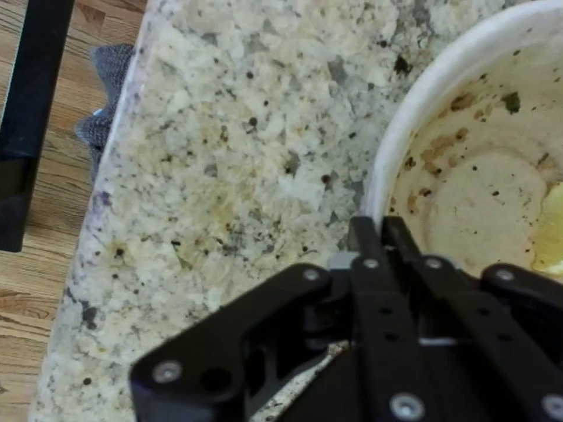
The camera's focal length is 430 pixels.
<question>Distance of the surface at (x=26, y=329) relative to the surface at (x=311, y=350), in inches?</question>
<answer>Straight line: 47.8 inches.</answer>
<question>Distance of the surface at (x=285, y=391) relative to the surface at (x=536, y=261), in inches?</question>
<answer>Straight line: 6.3 inches.</answer>
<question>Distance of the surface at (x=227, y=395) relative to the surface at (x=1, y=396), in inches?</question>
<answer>Straight line: 52.3 inches.</answer>
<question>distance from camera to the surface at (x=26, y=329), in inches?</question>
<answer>Estimated at 43.9 inches.</answer>
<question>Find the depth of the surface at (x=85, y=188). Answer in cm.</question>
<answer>It's 109.4 centimetres away.</answer>
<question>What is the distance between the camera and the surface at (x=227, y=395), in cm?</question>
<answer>Roughly 8.7 centimetres.</answer>
